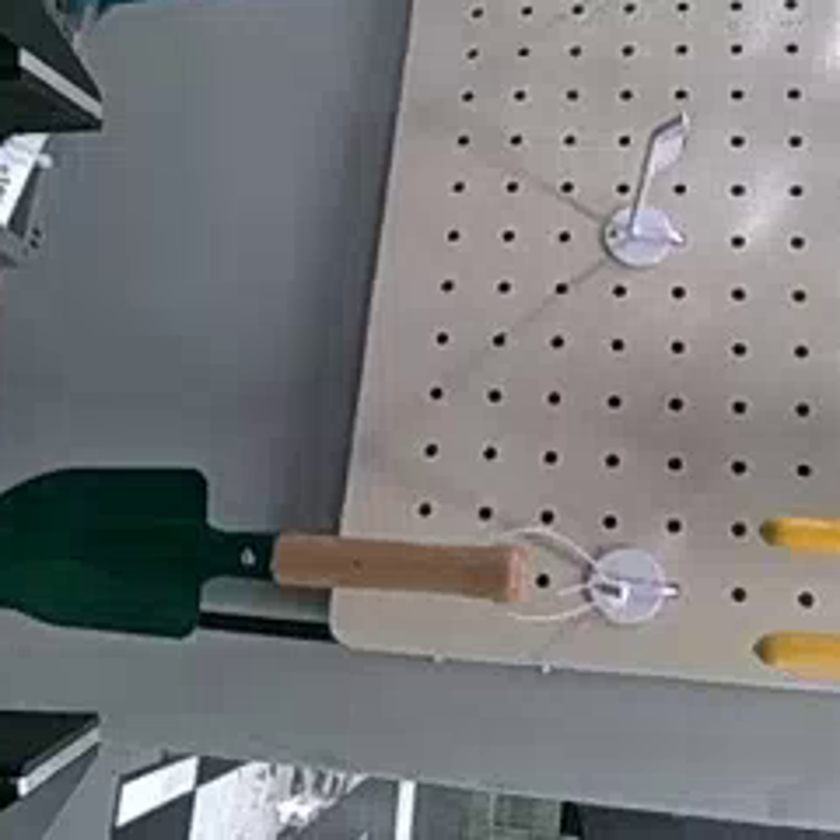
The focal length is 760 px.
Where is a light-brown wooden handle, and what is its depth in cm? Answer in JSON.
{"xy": [320, 561], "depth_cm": 26.4}
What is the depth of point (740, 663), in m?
0.33
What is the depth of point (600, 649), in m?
0.34
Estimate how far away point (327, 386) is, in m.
0.42
